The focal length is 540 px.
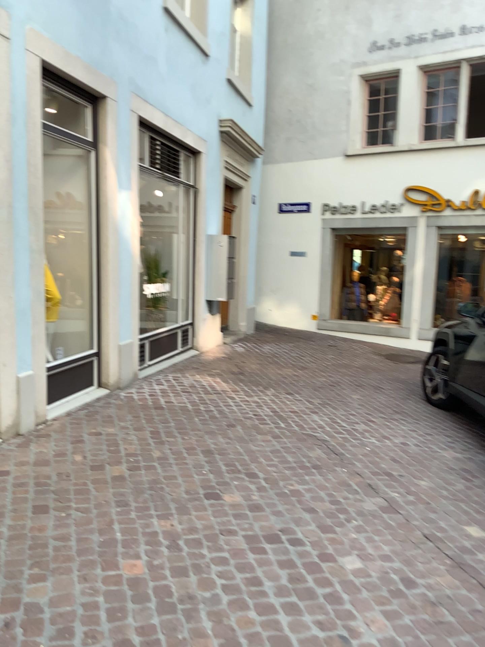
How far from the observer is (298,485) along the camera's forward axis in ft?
11.1

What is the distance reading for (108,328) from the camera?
16.2 ft

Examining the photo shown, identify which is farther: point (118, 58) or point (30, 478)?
point (118, 58)

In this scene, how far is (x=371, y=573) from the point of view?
2.48m

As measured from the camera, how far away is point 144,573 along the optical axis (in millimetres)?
2275

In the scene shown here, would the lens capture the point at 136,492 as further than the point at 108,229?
No

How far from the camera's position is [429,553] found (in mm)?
2725

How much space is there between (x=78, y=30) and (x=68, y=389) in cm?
285

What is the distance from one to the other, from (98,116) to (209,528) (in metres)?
3.66

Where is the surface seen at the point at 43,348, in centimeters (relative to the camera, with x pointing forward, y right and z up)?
(392, -147, -20)

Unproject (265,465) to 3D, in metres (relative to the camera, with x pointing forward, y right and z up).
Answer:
(3.63, 0.15, -0.97)

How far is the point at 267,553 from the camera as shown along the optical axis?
2.55 m

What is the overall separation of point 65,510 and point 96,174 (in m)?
3.10

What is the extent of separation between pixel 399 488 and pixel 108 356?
9.14 ft

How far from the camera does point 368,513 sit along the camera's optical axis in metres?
3.10

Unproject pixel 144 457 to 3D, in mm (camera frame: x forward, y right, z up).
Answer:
(3514, -653, -890)

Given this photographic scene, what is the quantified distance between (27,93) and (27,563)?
293 centimetres

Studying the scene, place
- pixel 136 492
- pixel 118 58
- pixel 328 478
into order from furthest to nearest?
pixel 118 58, pixel 328 478, pixel 136 492

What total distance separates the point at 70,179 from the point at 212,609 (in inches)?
145

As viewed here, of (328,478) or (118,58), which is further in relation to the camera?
(118,58)

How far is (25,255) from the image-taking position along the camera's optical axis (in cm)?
370

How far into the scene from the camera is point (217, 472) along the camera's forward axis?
11.2 ft

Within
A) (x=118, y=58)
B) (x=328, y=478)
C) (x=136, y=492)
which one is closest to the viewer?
(x=136, y=492)
